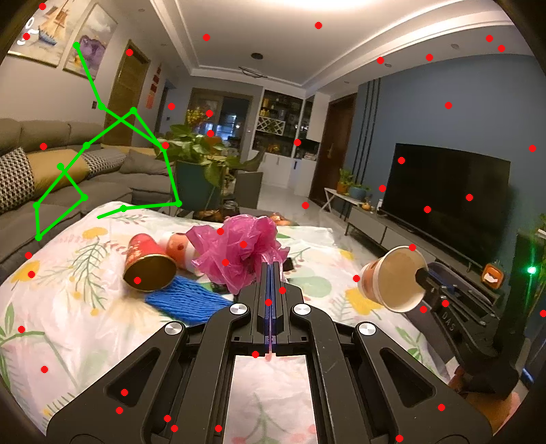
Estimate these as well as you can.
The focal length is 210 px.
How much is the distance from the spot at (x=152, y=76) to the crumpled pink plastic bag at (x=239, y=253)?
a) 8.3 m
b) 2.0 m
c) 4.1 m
c) 4.1 m
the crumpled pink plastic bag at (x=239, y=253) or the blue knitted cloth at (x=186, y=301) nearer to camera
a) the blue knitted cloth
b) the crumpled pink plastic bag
b) the crumpled pink plastic bag
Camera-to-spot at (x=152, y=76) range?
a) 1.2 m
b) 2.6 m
b) 2.6 m
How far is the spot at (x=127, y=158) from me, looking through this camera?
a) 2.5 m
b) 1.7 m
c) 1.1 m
b) 1.7 m
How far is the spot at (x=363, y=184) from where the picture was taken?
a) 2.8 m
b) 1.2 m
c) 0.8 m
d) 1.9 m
a) 2.8 m
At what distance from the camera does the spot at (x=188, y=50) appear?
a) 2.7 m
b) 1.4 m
a) 2.7 m
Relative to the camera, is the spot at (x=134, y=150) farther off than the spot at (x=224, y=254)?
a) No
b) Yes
b) Yes
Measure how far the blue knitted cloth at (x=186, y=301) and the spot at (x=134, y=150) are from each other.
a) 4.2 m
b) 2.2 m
b) 2.2 m
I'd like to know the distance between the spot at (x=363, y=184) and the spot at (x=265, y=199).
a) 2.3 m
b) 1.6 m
b) 1.6 m
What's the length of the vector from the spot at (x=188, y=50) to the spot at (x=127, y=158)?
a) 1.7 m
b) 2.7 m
b) 2.7 m
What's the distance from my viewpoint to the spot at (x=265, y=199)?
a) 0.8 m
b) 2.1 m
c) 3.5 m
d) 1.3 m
c) 3.5 m
